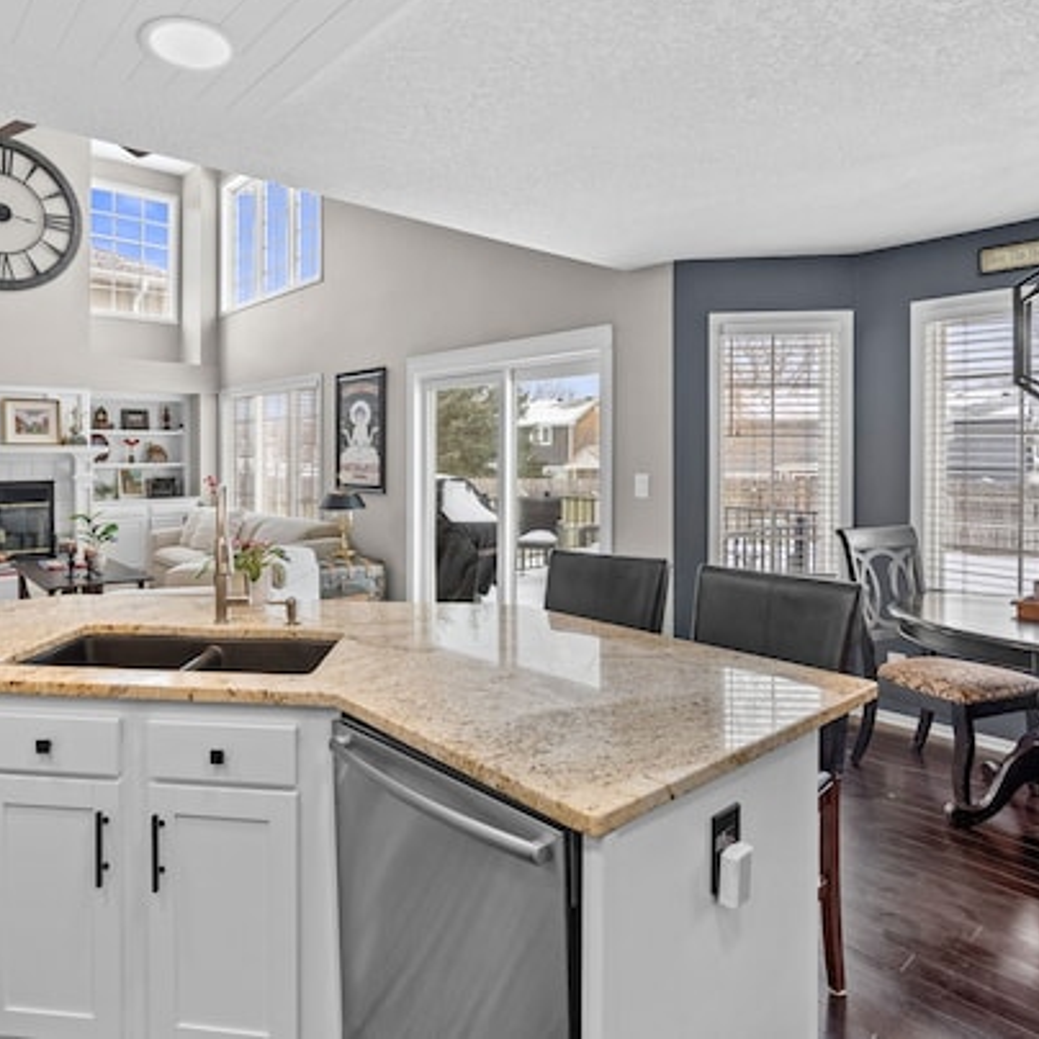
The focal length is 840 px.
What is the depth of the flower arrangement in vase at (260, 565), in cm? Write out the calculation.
Edges: (248, 540), (248, 596)
Physical size ≈ 17.2 cm
Size in pixels = 596 − 540 = 56 px
Distance = focal length × physical size ÷ size in pixels = 840 × 17.2 ÷ 56 = 258.0 cm
